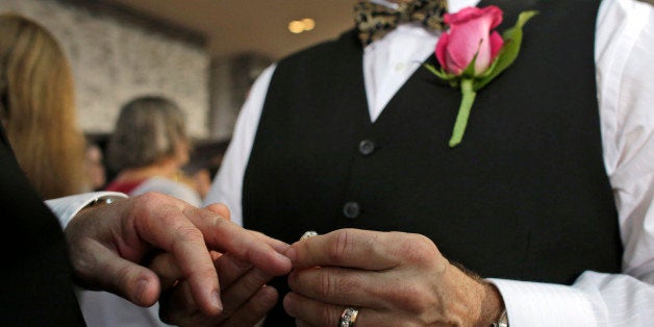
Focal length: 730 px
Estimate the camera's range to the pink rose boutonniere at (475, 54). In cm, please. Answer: Approximately 61.2 centimeters.
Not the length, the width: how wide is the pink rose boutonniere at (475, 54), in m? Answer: 0.064 meters
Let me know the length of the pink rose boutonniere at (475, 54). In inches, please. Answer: Looks like 4.9 inches.
